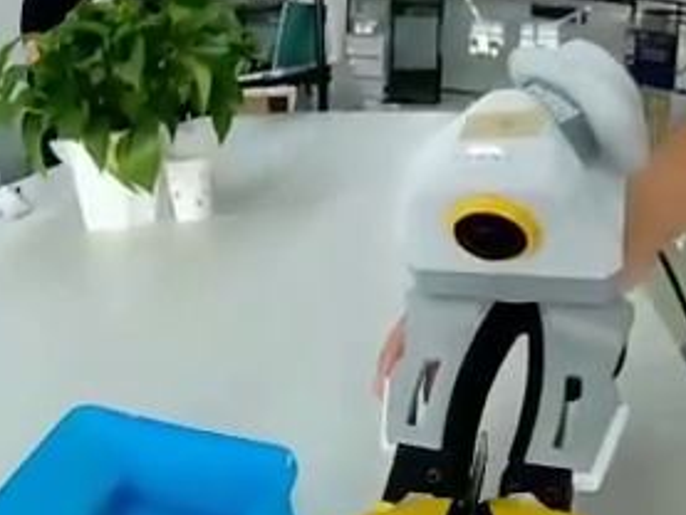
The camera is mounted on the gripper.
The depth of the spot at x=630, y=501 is 20.5 cm.
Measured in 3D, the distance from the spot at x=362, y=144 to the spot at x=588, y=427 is 103.6 cm.
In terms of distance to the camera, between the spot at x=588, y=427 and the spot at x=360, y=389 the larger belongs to the spot at x=360, y=389.
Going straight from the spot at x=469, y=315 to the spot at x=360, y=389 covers 15.3 cm.
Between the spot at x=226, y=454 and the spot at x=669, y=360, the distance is 29.8 cm.
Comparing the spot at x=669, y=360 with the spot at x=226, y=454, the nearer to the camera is the spot at x=226, y=454.
